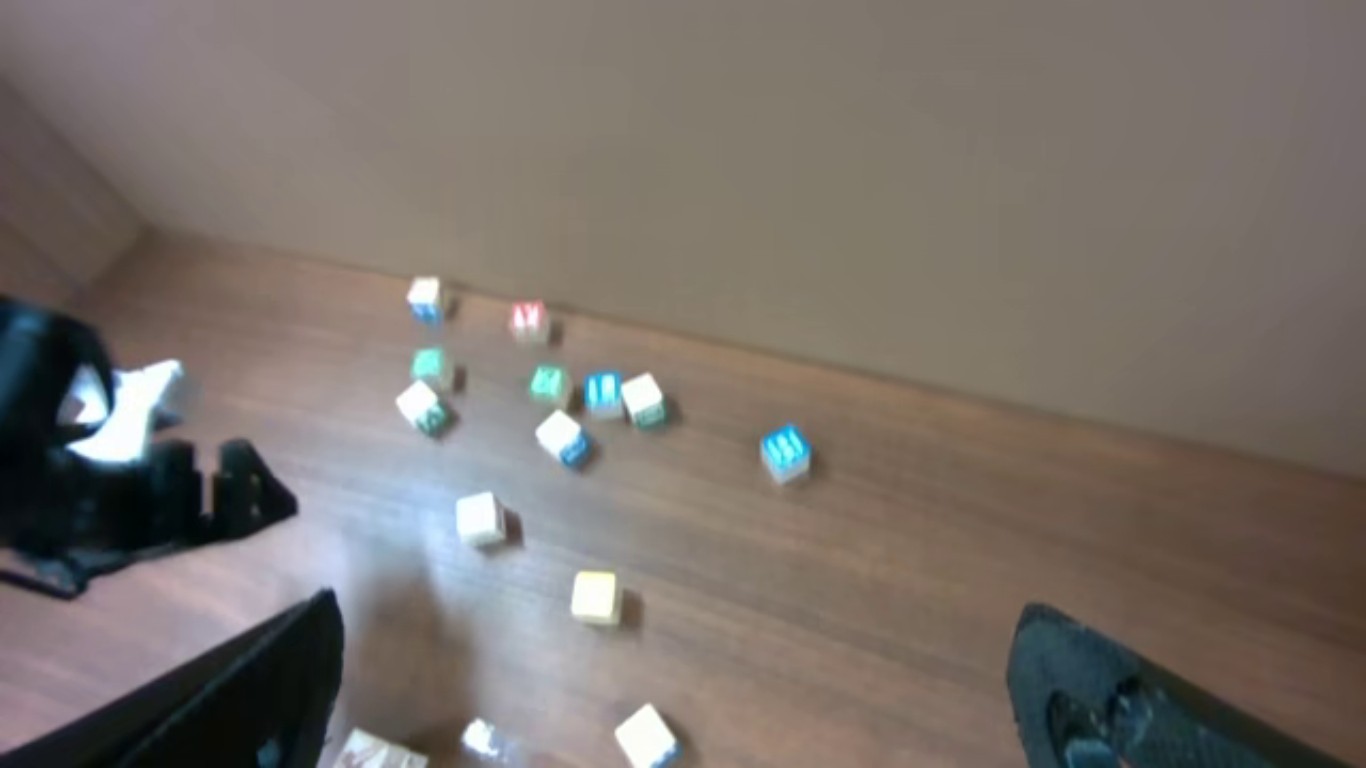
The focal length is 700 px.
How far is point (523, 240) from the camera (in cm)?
63.4
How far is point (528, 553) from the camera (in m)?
0.560
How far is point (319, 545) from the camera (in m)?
0.589
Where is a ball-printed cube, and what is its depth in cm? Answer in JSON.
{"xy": [784, 449], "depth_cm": 55.1}
